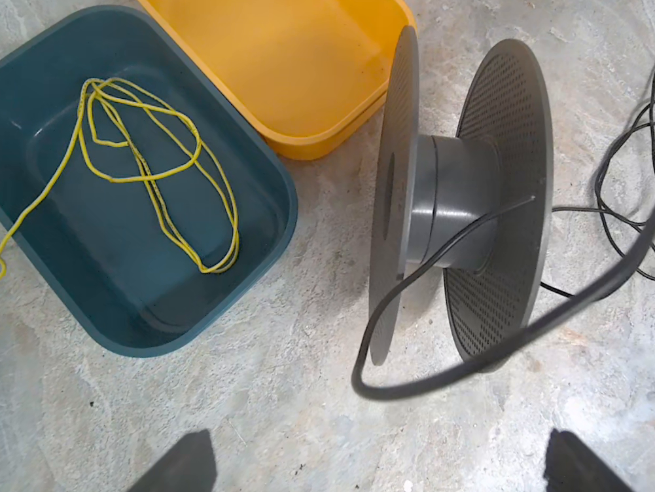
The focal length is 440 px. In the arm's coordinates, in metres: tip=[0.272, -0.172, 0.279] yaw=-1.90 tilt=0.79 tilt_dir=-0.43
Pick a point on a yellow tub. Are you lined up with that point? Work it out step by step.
Yellow tub: pixel (261, 6)
Where the gripper would land if lowered vertically: (339, 386)
Offset right in the image ≈ -0.085 m
Offset up in the image ≈ 0.325 m
Image right, in the arm's axes = (cos(yaw), sin(yaw)) = (cos(-1.90), sin(-1.90)) = (-0.323, -0.946)
Image up, in the arm's axes = (-sin(yaw), cos(yaw)) = (0.946, -0.323)
Move = offset right × image right + offset up × image up = -0.085 × (-0.323, -0.946) + 0.325 × (0.946, -0.323) = (0.335, -0.025) m
Goal = tip + move = (0.272, -0.172) + (0.335, -0.025) = (0.607, -0.197) m
Distance to move = √(0.335² + (-0.025)²) = 0.336 m
Lined up (within 0.02 m)? 0.336 ≥ 0.02, so no
